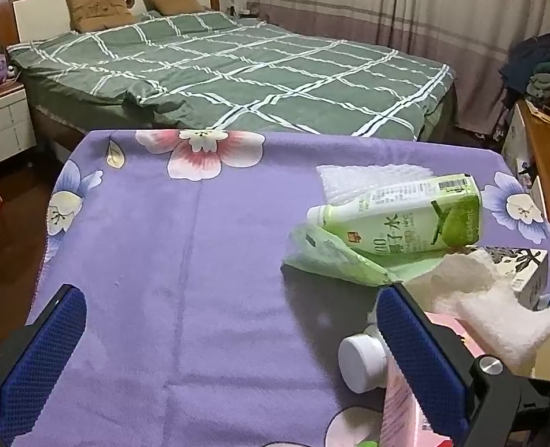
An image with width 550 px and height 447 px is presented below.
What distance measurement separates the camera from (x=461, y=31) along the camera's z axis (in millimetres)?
2281

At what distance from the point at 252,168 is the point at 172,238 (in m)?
0.152

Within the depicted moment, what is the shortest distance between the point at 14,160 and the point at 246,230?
1.921 meters

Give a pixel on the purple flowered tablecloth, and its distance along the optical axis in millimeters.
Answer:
[183,274], 294 millimeters

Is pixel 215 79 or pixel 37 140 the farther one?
pixel 37 140

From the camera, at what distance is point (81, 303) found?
102 mm

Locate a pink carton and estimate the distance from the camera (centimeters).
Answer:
(409,442), 13.1 centimeters

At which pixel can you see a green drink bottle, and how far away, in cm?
(403,219), 26.5 cm

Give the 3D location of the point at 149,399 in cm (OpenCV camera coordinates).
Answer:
(-7.8, 11.8, 20.3)

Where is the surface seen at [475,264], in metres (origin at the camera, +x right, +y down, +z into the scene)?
(0.130, 0.028, 0.203)

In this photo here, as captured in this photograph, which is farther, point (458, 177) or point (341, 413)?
point (458, 177)

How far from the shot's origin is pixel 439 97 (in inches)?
57.55

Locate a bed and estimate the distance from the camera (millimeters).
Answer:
(230, 77), 1299 millimeters

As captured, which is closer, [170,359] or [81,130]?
[170,359]

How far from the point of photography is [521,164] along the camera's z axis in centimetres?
135.8

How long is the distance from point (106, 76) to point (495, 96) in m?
2.760

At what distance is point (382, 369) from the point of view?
0.200 metres

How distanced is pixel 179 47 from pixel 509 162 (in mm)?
1901

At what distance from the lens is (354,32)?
2.765 m

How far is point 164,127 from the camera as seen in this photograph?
3.354ft

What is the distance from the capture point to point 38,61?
54.91 inches
